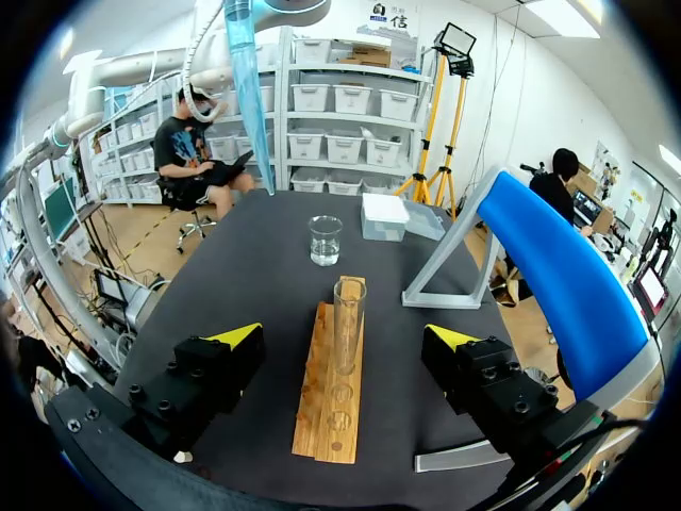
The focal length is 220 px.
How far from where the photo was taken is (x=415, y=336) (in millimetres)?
333

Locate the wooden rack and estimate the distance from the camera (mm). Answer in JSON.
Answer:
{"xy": [329, 409], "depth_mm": 172}

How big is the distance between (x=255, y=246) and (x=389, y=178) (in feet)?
6.12

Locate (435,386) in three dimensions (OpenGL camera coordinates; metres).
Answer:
(0.131, -0.199, -0.260)

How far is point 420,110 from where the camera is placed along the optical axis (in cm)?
160.7

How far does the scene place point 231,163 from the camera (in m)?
1.76

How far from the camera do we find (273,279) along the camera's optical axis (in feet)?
1.36

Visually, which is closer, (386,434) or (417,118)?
(386,434)

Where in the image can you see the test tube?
(349, 313)

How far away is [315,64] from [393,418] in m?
1.94

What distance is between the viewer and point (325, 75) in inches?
64.24

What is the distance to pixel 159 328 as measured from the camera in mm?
281

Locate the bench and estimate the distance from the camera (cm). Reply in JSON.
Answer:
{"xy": [255, 287], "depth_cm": 39.3}

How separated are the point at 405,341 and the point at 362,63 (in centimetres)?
187.3

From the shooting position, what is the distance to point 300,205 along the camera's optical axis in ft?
2.15

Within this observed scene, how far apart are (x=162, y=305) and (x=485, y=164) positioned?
9.388ft

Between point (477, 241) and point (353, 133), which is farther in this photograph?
point (477, 241)

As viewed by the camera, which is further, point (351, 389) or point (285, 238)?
point (285, 238)

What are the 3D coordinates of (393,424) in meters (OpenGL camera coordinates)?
(0.062, -0.226, -0.219)

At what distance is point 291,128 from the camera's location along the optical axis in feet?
5.84
